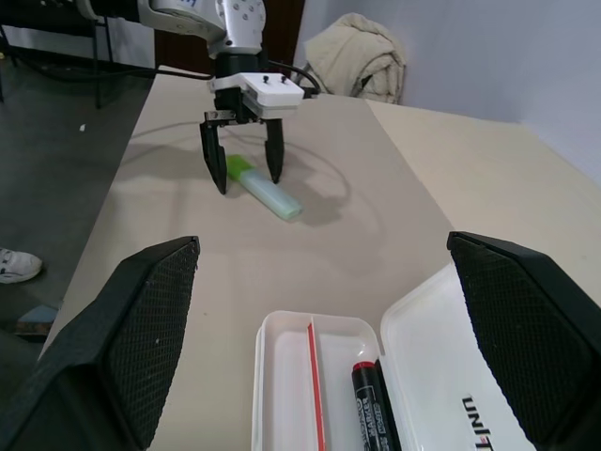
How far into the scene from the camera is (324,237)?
0.381 m

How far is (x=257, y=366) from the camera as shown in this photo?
10.20 inches

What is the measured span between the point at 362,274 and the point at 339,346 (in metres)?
0.087

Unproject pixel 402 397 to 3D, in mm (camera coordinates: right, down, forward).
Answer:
(72, 116, 247)

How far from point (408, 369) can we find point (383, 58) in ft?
3.957

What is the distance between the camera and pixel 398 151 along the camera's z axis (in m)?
0.578

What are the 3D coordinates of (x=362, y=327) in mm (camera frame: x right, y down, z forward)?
(53, 81, 292)

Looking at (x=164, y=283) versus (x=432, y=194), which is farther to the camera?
(x=432, y=194)

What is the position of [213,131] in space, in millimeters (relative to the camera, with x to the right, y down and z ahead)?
(-84, -97, 379)

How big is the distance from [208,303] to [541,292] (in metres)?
0.257

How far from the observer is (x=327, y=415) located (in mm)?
239

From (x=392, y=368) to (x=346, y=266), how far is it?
0.363 feet

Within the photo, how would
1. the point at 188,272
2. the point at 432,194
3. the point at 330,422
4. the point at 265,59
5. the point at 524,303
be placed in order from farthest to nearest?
the point at 432,194
the point at 265,59
the point at 330,422
the point at 188,272
the point at 524,303

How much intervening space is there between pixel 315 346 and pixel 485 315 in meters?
0.200

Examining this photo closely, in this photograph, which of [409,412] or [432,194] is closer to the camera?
[409,412]

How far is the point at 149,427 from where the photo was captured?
68mm

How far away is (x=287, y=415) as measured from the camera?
9.34 inches

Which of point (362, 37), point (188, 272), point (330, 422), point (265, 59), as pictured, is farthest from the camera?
point (362, 37)

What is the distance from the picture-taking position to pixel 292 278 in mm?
329

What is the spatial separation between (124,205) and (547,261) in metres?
0.361

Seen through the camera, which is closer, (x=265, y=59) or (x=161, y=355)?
(x=161, y=355)

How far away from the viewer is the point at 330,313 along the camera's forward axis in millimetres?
307

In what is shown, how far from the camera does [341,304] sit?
1.033ft
